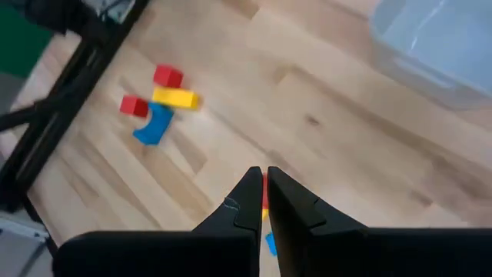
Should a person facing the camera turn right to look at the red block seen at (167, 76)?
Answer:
Yes
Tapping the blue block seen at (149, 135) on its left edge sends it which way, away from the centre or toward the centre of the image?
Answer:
Toward the centre
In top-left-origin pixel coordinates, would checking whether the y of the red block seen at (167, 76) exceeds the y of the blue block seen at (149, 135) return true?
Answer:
No
